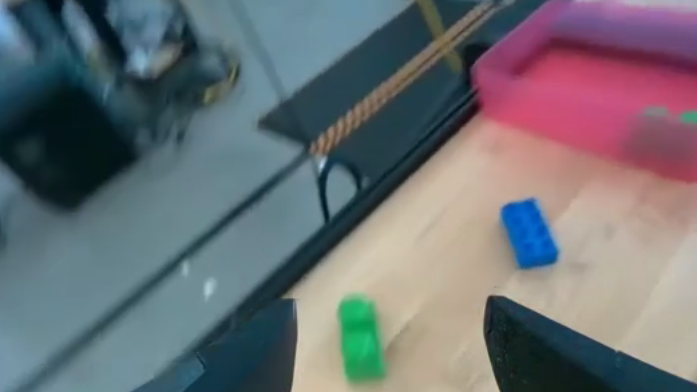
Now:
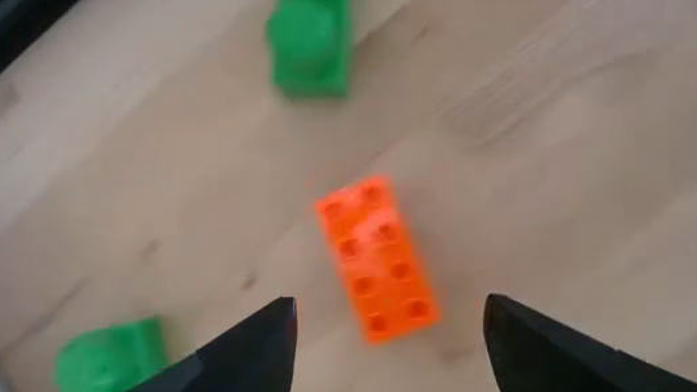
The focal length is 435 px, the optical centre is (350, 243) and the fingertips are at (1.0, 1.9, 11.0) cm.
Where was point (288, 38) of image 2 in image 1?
[353, 350]
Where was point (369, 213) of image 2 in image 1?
out of view
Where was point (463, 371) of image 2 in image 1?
out of view
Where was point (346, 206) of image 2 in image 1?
out of view
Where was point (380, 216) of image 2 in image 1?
out of view
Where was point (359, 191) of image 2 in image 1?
out of view
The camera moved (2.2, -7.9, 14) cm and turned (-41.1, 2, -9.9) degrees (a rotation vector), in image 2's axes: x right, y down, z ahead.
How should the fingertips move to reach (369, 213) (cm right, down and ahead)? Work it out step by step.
Match in image 1: out of view, so can't triangulate
Depth ≈ 17.2 cm
Right of the camera = (x − centre x) × depth / focal length = (369 − 350) × 17.2 / 435 = 0.8 cm
Down from the camera = (y − centre y) × depth / focal length = (213 − 243) × 17.2 / 435 = -1.2 cm
From the fingertips = (right, down, depth) − fingertips = (0.8, -1.2, 17.2) − (1.0, 1.9, 11.0) = (-0.2, -3.1, 6.2) cm
Between the fingers? no
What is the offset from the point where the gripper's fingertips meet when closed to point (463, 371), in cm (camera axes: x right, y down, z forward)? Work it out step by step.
Match in image 1: out of view, so can't triangulate
Depth ≈ 18.6 cm
Right of the camera = (x − centre x) × depth / focal length = (463 − 350) × 18.6 / 435 = 4.8 cm
Down from the camera = (y − centre y) × depth / focal length = (371 − 243) × 18.6 / 435 = 5.5 cm
From the fingertips = (right, down, depth) − fingertips = (4.8, 5.5, 18.6) − (1.0, 1.9, 11.0) = (3.8, 3.6, 7.6) cm
Between the fingers? no
